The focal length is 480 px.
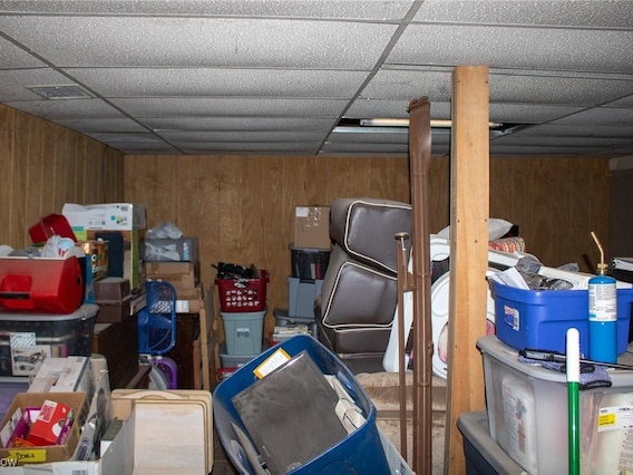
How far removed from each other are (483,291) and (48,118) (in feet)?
9.49

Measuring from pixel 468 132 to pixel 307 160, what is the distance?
3.10m

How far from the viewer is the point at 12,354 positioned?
224 centimetres

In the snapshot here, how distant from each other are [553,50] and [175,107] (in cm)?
200

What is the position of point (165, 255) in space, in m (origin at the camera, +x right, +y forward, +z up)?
(-1.34, 4.25, -0.16)

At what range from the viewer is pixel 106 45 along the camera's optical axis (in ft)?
6.09

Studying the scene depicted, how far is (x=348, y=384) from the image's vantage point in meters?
1.75

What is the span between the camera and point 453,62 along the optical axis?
2.06 m

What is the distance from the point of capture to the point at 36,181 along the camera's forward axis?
306 centimetres

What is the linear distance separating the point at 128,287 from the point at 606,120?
340 cm

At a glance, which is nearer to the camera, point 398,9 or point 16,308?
point 398,9

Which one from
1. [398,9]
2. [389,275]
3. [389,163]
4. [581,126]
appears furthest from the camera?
[389,163]

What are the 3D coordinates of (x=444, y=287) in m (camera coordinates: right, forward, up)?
(0.64, 2.40, -0.25)

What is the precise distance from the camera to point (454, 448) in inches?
82.7

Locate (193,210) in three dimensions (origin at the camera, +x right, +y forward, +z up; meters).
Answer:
(-1.26, 4.90, 0.28)

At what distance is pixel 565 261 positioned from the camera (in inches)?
205

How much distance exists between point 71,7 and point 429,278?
1.72 metres

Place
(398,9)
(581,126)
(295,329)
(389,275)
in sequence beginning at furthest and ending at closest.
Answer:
1. (295,329)
2. (581,126)
3. (389,275)
4. (398,9)

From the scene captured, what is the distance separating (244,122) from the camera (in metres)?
3.23

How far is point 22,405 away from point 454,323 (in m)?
1.88

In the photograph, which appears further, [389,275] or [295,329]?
[295,329]

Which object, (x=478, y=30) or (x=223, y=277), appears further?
(x=223, y=277)

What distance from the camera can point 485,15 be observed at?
63.4 inches
